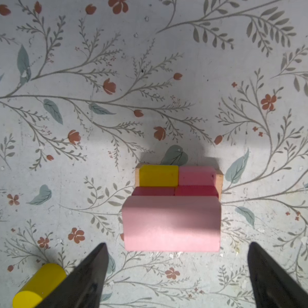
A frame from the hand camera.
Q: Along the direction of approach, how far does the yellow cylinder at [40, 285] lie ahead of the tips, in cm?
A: 3.3
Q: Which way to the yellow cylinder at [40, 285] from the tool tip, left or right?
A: left
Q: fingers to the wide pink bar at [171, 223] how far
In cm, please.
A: 1.6
